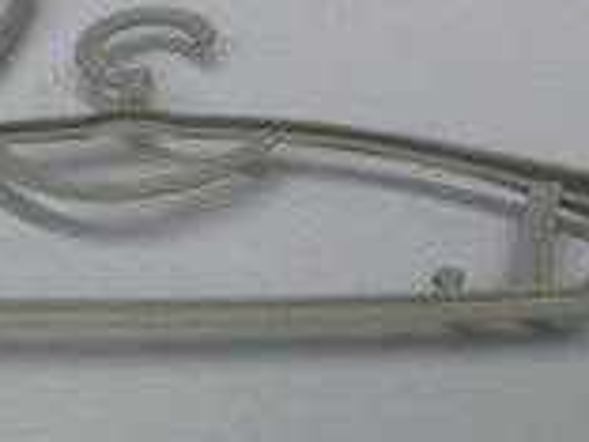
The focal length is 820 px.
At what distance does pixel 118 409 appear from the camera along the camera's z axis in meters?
0.244

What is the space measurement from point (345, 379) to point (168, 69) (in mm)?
184

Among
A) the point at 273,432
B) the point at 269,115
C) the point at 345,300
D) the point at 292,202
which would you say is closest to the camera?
the point at 273,432

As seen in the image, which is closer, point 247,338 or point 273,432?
point 273,432

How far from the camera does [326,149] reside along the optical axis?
328mm

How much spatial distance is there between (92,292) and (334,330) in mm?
83

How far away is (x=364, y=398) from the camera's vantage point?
0.245 meters

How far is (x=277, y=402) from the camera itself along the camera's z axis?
0.245m

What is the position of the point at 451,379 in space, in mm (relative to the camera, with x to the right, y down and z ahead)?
(46, 47, 249)

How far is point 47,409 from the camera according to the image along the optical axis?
245mm

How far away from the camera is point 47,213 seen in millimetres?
308

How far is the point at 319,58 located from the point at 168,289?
14.7cm

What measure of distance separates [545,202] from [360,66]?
121 millimetres

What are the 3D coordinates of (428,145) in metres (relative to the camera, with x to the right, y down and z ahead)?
(0.048, -0.028, 0.303)

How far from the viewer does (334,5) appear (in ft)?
1.339

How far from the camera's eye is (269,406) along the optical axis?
0.802 feet

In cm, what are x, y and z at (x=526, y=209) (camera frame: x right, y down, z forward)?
(7.8, -0.4, 28.3)

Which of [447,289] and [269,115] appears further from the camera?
[269,115]

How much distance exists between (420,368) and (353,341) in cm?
2.3

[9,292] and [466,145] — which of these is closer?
[9,292]

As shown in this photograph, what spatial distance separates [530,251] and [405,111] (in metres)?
0.095

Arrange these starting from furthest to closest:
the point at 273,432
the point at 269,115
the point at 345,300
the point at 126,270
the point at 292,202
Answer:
1. the point at 269,115
2. the point at 292,202
3. the point at 126,270
4. the point at 345,300
5. the point at 273,432

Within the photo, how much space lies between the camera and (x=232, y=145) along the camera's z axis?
0.333m
